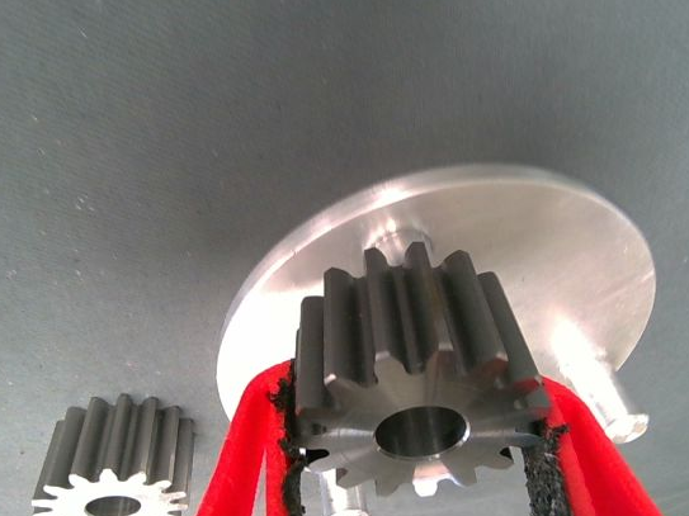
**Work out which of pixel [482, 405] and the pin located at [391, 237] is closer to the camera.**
Pixel [482, 405]

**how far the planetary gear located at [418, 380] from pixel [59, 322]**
10.0 cm

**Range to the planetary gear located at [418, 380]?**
7.3 cm

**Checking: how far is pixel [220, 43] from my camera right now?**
9.1 cm

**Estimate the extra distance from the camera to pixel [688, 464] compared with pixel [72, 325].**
12.9 cm

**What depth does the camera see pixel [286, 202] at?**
11.5 cm

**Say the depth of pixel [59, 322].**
12.8 cm

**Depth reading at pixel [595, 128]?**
11.5 cm

